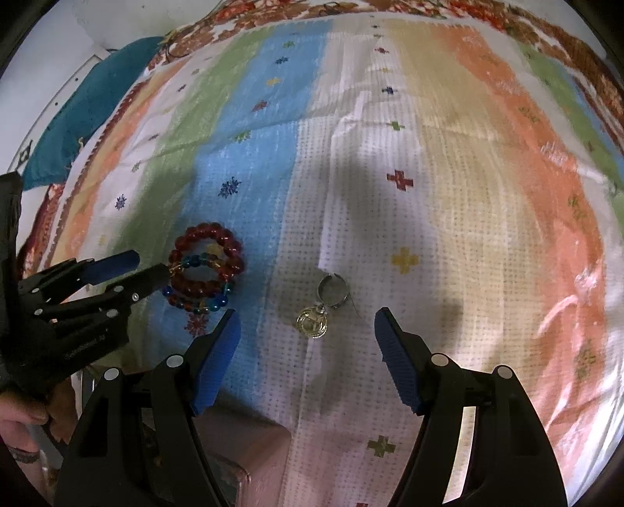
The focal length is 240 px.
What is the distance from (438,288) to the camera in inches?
5.01

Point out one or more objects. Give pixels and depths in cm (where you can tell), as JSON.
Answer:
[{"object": "bracelets", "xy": [207, 265]}, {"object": "pinkish box", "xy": [241, 449], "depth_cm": 8.8}, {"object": "teal cloth", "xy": [90, 112]}, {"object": "gold pendant", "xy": [319, 309], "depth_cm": 14.2}]

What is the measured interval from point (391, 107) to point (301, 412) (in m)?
0.249

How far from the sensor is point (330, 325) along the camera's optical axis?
0.137m

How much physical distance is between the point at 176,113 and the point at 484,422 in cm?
43.9

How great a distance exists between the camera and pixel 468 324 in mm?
117

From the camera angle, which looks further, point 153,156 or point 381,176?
point 153,156

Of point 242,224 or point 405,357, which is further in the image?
point 242,224

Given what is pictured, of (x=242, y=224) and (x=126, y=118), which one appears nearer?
(x=242, y=224)

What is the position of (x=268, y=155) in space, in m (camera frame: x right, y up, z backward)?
(-0.038, 0.086, -0.193)

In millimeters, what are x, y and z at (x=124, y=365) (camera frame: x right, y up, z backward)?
(-176, -104, -157)

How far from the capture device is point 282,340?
14.2 cm

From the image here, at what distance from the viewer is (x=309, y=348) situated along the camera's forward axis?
5.37 inches

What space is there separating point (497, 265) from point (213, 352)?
169 mm

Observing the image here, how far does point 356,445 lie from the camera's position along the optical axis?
107 millimetres

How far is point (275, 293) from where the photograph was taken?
153 mm

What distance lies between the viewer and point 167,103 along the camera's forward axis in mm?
299

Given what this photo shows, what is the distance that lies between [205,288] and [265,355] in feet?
0.219
